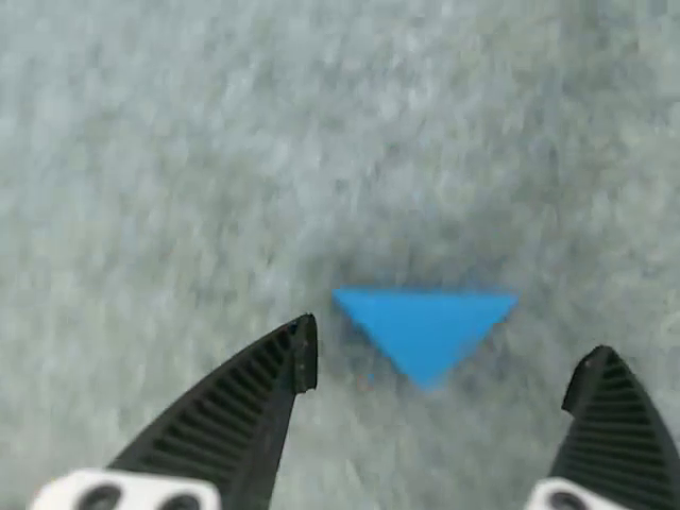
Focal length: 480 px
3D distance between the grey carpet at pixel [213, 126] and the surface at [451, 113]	7 centimeters
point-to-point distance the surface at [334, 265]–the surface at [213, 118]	5 centimeters
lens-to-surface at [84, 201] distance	13 centimeters
